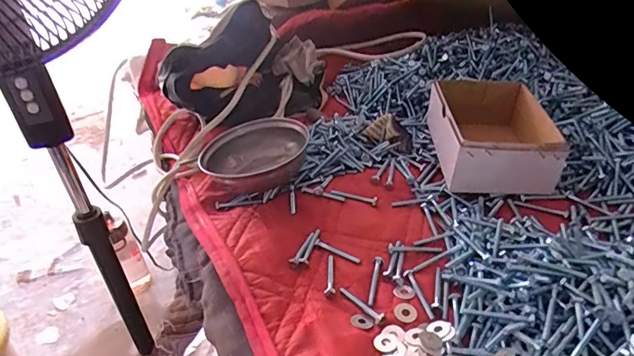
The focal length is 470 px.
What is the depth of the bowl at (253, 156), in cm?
64.5
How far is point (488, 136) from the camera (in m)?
0.592
